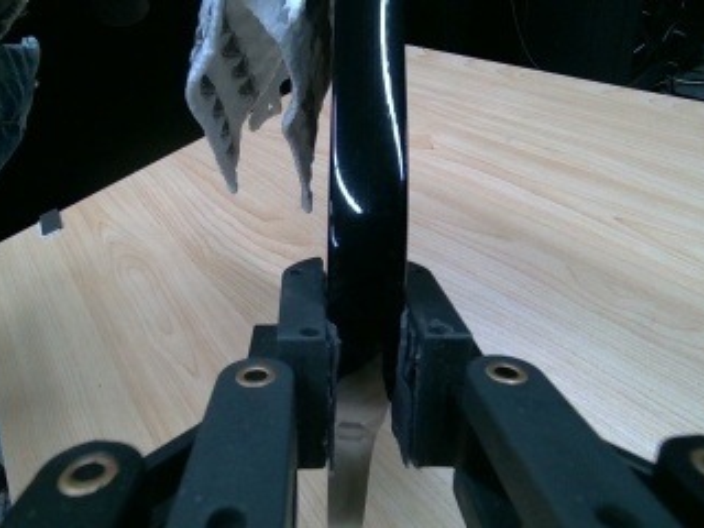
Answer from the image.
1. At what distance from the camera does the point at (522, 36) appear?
~147.2 centimetres
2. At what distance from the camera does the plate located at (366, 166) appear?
~8.2 centimetres
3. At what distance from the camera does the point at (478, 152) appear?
~44.1 centimetres
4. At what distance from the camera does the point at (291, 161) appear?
~48.6 centimetres
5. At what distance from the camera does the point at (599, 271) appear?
~31.8 centimetres
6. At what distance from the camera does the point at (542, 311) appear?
~30.2 centimetres
